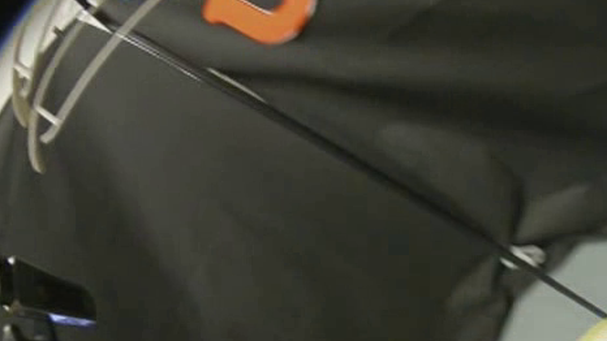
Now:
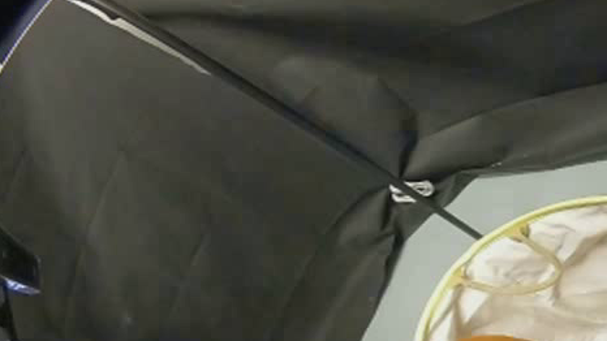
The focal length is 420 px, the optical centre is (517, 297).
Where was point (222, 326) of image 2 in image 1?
out of view
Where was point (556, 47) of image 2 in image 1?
out of view
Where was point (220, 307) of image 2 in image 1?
out of view
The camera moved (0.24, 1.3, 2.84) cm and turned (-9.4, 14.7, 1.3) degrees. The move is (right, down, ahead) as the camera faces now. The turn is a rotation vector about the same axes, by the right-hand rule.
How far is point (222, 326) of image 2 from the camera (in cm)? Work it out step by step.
Match in image 1: out of view, so can't triangulate
Depth by eye ≈ 103.1 cm
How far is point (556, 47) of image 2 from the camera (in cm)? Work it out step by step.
Match in image 1: out of view, so can't triangulate
Depth by eye ≈ 63.7 cm
